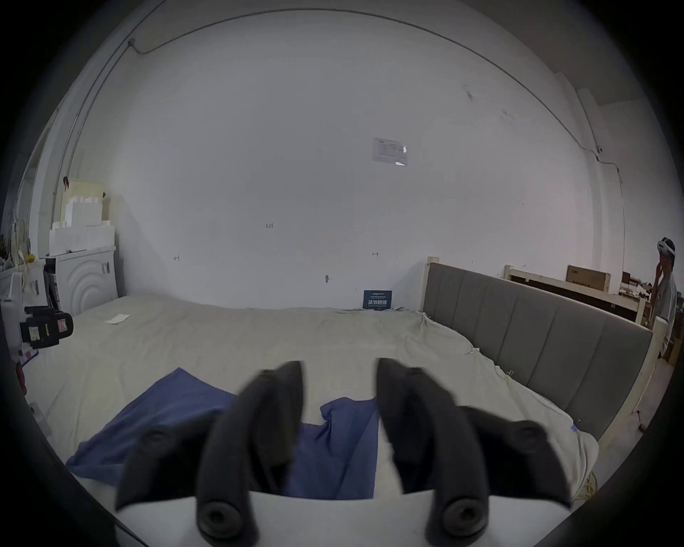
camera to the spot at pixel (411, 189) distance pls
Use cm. Roughly 110.9 cm from the viewpoint.
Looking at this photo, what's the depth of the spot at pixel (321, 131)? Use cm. Looks like 98.8 cm.
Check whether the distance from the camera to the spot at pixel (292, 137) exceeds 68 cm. Yes
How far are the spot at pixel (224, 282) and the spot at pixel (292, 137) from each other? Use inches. Close to 36.8 in.
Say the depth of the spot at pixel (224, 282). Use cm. Roughly 106.7 cm.
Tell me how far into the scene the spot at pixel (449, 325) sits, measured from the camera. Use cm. 84.3 cm or so.
